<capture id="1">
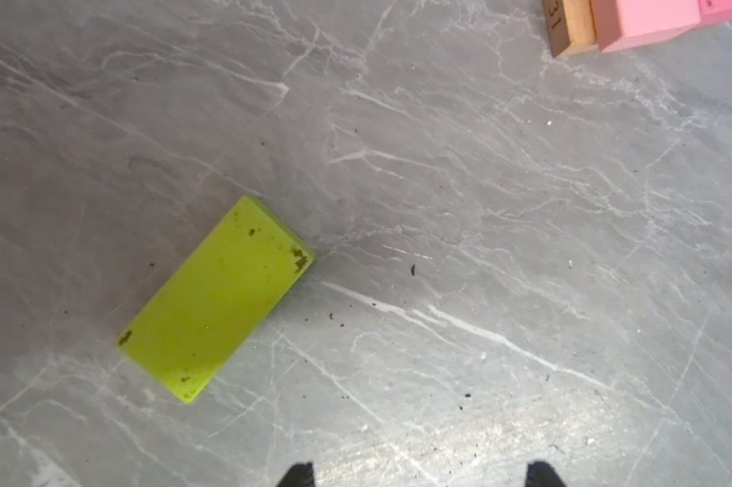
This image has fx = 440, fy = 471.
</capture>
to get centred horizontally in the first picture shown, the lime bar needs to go right.
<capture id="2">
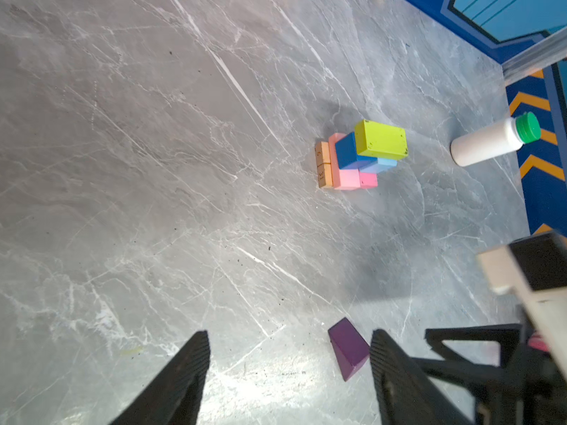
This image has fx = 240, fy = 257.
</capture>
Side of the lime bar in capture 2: right.
